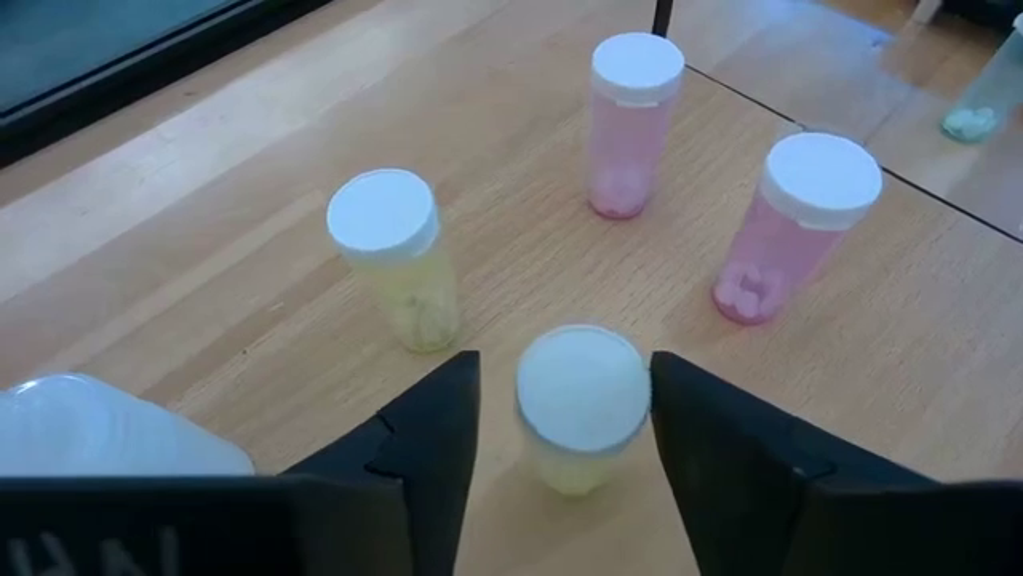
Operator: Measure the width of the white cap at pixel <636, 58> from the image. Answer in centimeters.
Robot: 2.6
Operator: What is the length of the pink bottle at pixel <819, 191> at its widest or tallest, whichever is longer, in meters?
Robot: 0.063
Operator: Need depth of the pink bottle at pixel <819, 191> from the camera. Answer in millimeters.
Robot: 123
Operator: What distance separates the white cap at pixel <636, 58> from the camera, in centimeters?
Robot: 15.2
